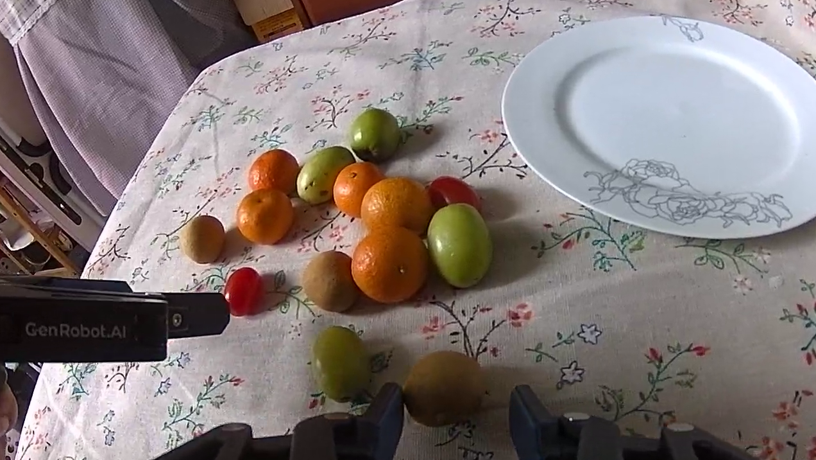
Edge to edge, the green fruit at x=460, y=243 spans 1.0 inches.
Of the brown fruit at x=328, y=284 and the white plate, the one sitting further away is the white plate.
